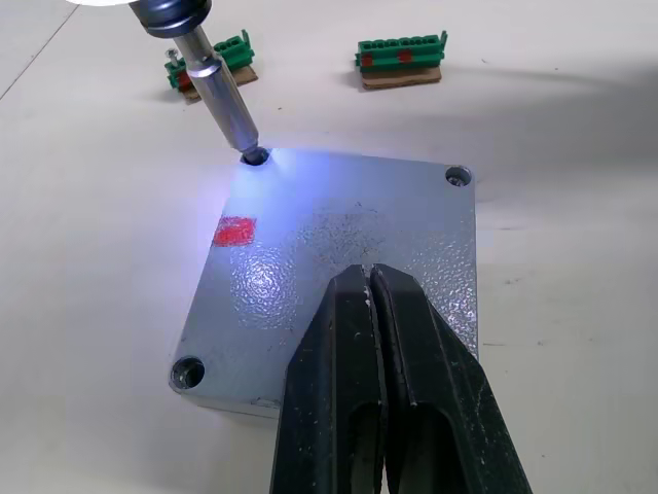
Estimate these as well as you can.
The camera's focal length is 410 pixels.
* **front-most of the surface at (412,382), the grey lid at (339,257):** The surface at (412,382).
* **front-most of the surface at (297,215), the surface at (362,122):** The surface at (297,215).
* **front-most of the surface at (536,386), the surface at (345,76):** The surface at (536,386).
